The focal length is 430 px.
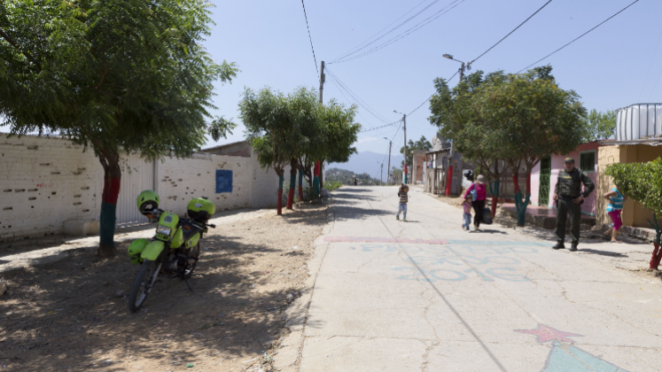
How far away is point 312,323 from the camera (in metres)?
4.57

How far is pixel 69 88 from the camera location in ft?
20.0

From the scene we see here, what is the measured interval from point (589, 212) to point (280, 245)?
1019cm

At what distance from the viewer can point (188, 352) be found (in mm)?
4102

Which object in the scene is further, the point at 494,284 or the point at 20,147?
the point at 20,147

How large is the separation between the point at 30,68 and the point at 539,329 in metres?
7.19

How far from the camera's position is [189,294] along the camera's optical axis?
5941mm

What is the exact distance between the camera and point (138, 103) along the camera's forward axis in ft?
22.0

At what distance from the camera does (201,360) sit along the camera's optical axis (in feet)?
12.8

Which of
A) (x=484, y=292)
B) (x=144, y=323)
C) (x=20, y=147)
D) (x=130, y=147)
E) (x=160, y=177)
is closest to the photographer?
(x=144, y=323)

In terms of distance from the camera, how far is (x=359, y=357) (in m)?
3.75

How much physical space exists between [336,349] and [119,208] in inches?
388

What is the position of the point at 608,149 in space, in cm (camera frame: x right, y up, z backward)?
(790, 105, -1217)

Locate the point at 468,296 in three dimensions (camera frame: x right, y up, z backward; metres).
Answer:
(1.81, -1.45, -5.63)

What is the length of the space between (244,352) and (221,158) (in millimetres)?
14558

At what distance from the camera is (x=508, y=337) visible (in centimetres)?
424

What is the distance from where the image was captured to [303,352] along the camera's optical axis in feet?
12.7

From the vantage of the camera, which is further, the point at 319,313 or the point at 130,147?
the point at 130,147

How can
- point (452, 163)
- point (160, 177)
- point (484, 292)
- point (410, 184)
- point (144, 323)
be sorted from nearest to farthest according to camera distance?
point (144, 323) → point (484, 292) → point (160, 177) → point (452, 163) → point (410, 184)

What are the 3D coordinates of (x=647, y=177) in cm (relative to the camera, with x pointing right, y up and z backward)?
(502, 13, -679)

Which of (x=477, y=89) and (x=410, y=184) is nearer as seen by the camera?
(x=477, y=89)

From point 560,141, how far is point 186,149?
1009cm

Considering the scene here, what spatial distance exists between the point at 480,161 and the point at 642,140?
5.68 m
